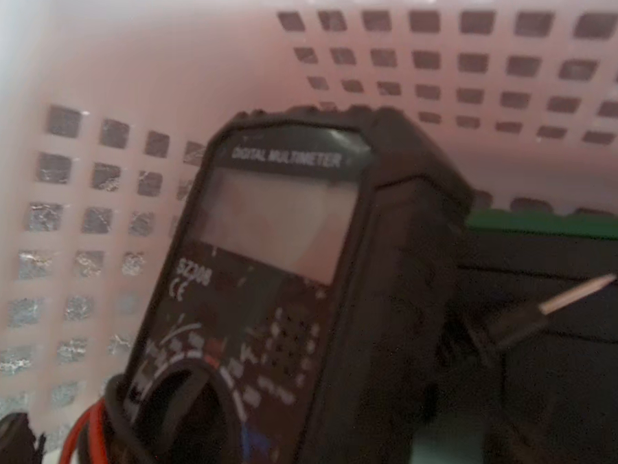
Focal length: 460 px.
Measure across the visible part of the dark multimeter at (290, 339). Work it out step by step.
Physical size ≈ 6.4 cm
Edges: (150, 303), (430, 375)
Size in the image = √((430 - 150)² + (375 - 303)²) = 289 px
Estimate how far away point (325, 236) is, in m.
0.084
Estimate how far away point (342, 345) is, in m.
0.075
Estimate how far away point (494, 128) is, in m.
0.130
